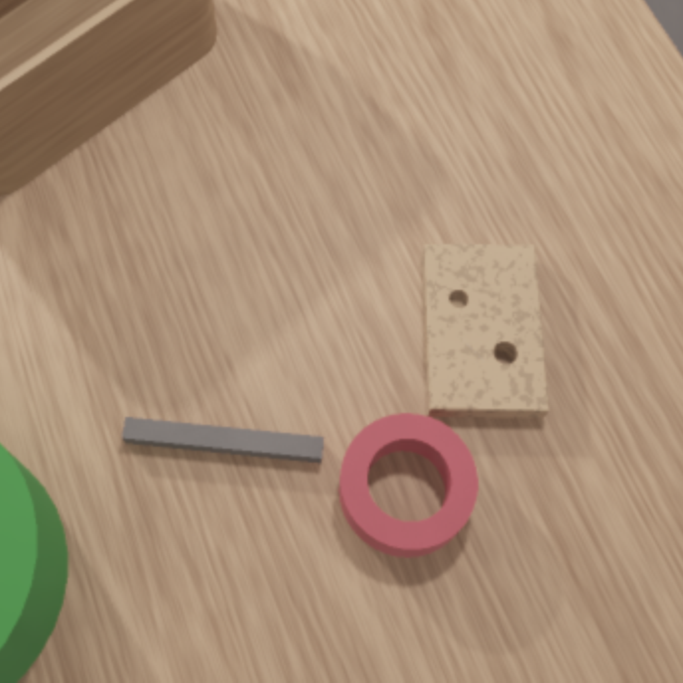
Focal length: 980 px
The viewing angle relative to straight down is 21°.
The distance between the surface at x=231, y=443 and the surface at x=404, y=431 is 6.9 centimetres.
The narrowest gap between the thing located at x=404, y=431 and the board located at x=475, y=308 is 0.6 centimetres.
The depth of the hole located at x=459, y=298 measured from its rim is 0.7 centimetres.
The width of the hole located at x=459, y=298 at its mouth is 0.8 centimetres.
